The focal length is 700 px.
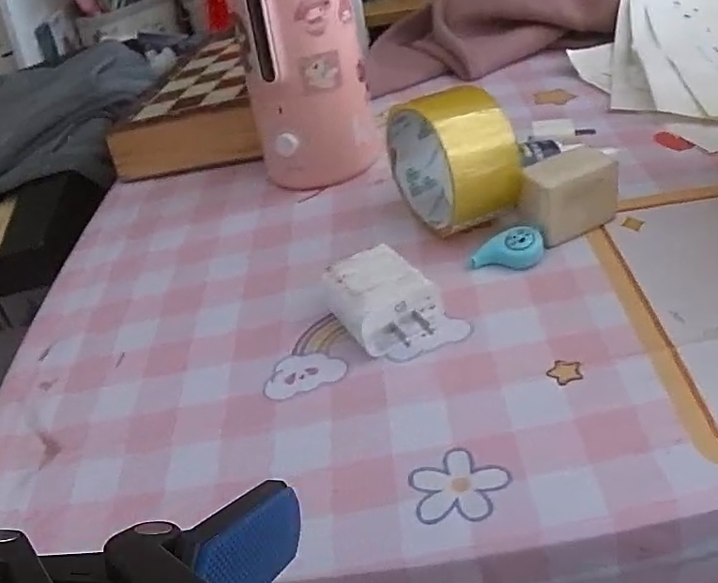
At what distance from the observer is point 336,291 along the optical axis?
346 mm

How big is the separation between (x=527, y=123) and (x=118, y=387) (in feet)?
1.16

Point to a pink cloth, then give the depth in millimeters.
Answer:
[503, 27], 635 millimeters

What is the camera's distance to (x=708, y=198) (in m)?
0.39

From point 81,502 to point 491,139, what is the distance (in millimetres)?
274

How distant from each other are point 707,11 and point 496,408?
1.740 feet

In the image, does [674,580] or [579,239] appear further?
[579,239]

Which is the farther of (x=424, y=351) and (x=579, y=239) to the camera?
(x=579, y=239)

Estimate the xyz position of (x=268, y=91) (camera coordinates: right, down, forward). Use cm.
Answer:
(-6.3, -13.2, 45.2)

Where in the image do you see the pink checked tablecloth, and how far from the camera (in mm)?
(213, 365), 359 mm

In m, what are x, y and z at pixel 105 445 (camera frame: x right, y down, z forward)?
(-0.128, 0.073, 0.327)

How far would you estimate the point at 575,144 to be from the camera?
425 millimetres

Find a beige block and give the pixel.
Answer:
(569, 195)

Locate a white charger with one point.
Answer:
[386, 309]

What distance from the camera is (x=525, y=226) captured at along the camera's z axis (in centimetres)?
37.4

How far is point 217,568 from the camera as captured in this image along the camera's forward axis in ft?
0.36

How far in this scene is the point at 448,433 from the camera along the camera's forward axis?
0.29 meters

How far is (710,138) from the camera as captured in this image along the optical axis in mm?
451

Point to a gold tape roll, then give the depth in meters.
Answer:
[457, 159], 0.355 meters

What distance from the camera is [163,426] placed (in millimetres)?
331

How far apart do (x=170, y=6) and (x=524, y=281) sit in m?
0.69

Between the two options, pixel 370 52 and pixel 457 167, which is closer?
pixel 457 167

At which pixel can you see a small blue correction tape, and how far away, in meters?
(508, 248), 0.369 meters
